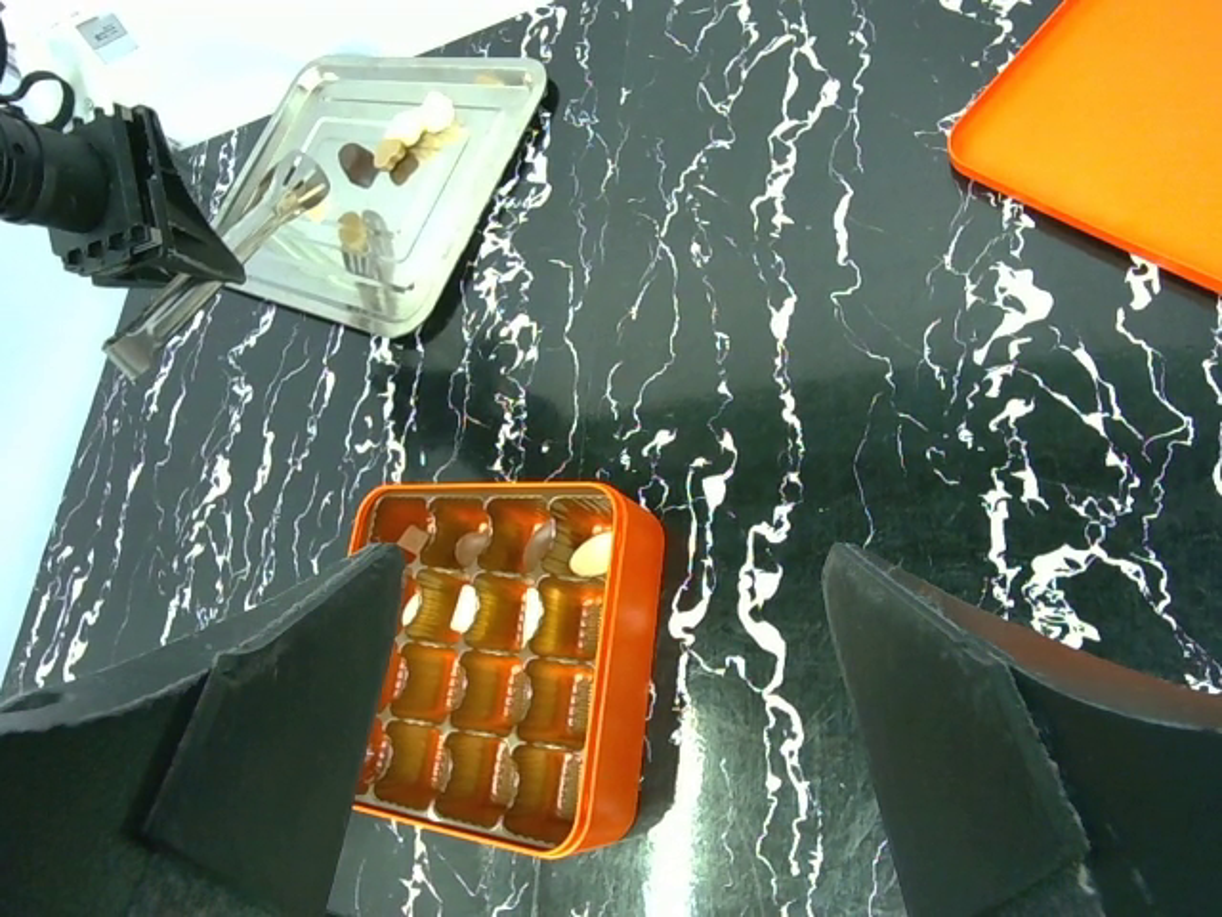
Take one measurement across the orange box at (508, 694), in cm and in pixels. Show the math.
Real span ≈ 18.6 cm
Edge pixels: (506, 483), (511, 848)
Span in the image = √((511 - 506)² + (848 - 483)²) = 365 px
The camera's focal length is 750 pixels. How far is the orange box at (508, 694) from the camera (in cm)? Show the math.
Depth = focal length · real span / span in the image = 750 · 18.6 / 365 = 38.2 cm
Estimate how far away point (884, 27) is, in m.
0.476
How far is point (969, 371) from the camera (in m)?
0.384
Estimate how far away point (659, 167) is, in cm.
52.2
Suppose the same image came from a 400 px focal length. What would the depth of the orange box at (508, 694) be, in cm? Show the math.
Depth = focal length · real span / span in the image = 400 · 18.6 / 365 = 20.4 cm
